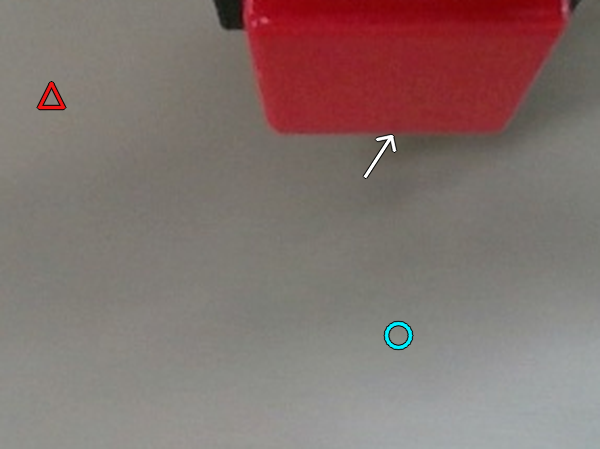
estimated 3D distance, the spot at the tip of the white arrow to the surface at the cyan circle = 2.5 inches
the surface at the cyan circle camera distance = 10.0 inches
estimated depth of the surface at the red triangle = 11.8 inches
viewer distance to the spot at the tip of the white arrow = 10.5 inches
